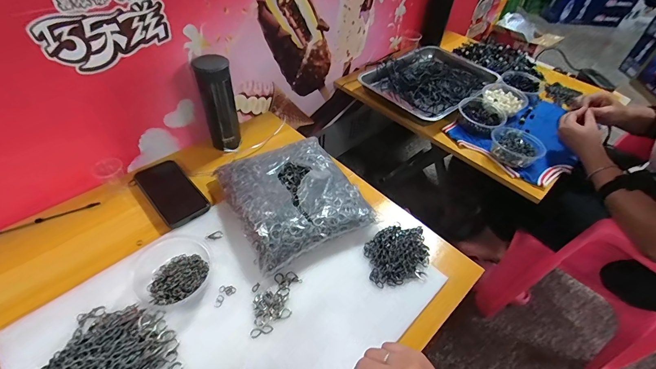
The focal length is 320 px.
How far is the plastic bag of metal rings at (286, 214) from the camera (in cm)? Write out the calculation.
Endpoints: (258, 265), (372, 207)
Real span ≈ 23.6 cm
Apparent span = √((372 − 258)² + (265 − 207)²) = 128 px
Depth = focal length × real span / apparent span = 320 × 23.6 / 128 = 59.0 cm
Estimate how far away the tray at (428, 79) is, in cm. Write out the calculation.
Endpoints: (357, 78), (498, 75)
Real span ≈ 40.3 cm
Apparent span = √((498 − 357)² + (78 − 75)²) = 141 px
Depth = focal length × real span / apparent span = 320 × 40.3 / 141 = 91.5 cm
